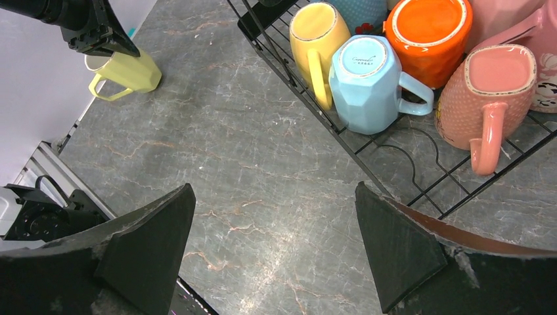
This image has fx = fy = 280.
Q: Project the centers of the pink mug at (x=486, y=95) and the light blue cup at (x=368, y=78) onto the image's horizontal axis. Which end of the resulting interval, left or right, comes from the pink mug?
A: right
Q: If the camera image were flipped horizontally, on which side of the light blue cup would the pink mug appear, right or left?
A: left
